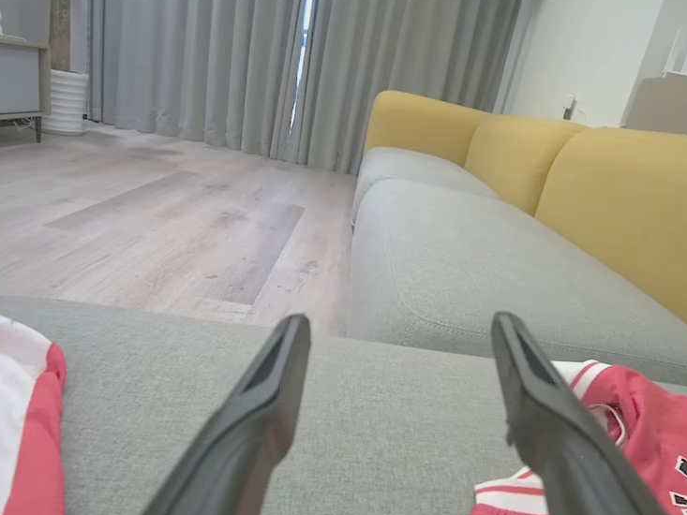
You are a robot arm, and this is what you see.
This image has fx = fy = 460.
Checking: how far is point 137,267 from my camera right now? 137.1 centimeters
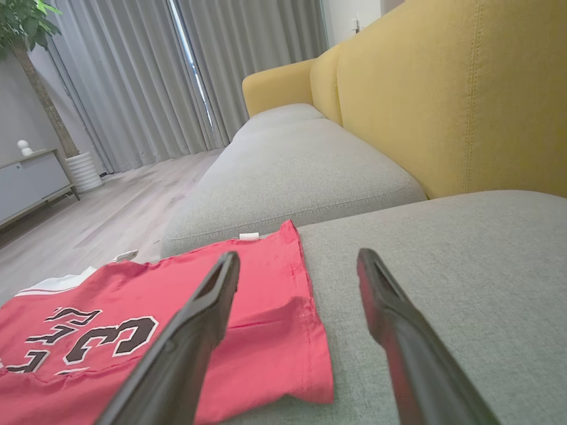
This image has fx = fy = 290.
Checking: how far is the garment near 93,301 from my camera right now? 32.4 centimeters
